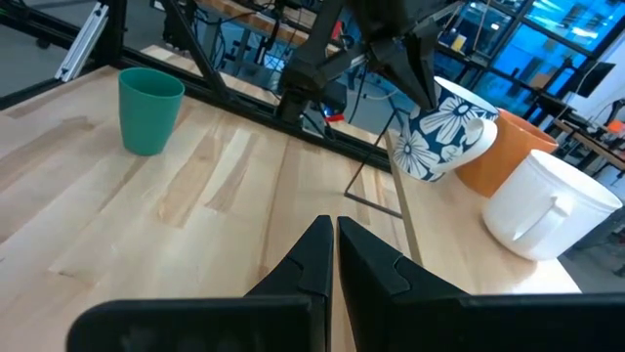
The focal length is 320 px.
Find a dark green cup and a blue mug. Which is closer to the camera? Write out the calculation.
Dark green cup: pixel (150, 103), depth ≈ 38.9 cm
Blue mug: pixel (447, 136), depth ≈ 35.0 cm
Comparison: 35.0 < 38.9
Closer to the camera: blue mug
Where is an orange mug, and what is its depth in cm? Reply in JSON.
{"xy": [484, 174], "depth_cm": 41.2}
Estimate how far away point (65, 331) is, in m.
0.25
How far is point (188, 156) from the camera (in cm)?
48.3
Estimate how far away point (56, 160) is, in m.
0.38
